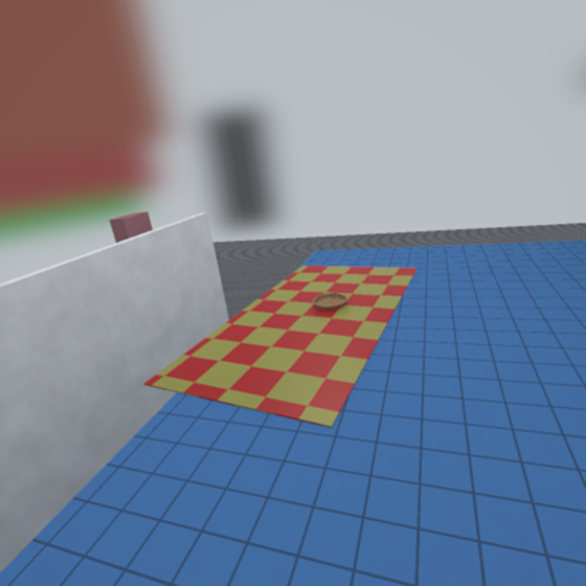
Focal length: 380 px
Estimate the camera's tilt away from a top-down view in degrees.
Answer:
69
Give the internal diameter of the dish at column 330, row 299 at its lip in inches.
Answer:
2.4
